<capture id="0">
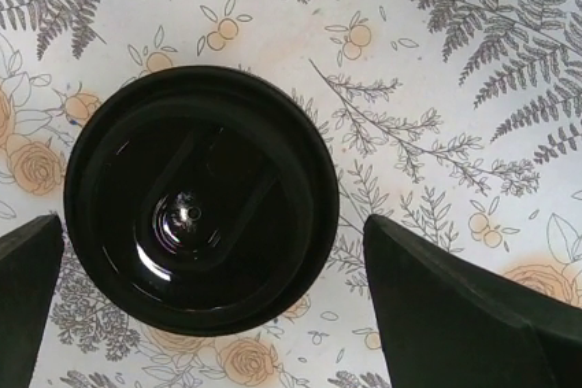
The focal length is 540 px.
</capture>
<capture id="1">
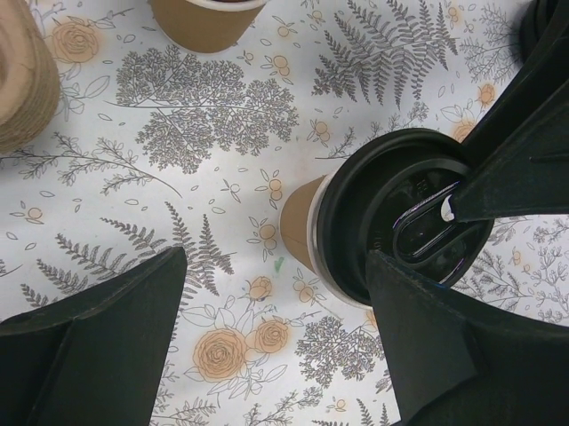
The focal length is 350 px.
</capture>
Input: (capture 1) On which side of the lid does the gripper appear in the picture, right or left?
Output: Left
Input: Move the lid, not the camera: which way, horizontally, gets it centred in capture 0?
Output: Right
